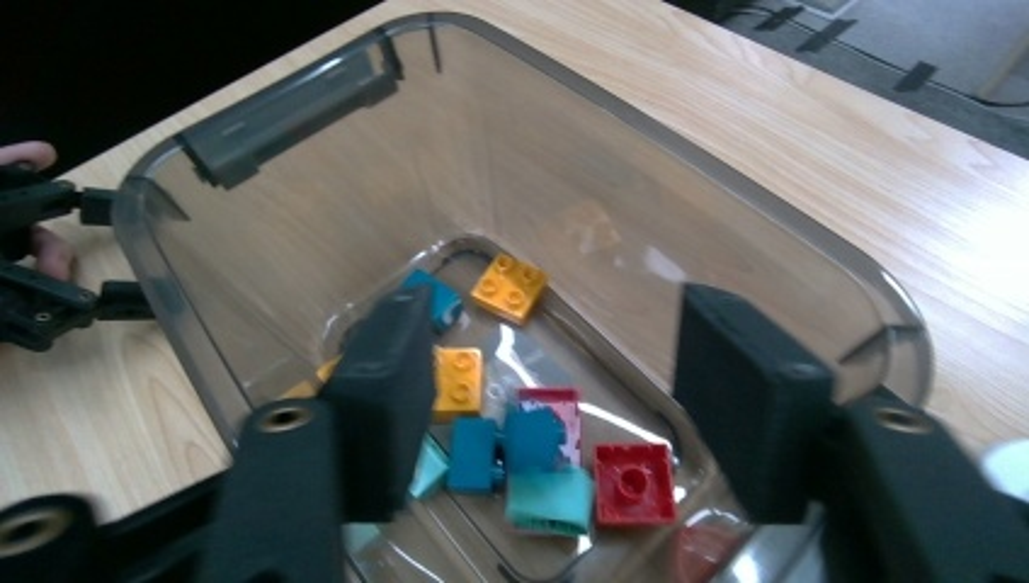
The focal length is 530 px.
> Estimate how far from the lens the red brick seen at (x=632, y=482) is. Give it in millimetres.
229 mm.
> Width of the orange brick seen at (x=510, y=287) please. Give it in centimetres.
3.4 cm.
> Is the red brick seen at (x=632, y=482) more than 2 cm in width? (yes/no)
Yes.
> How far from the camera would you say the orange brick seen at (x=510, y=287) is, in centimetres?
28.5 cm.
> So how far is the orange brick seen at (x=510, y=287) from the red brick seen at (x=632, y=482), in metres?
0.115 m.
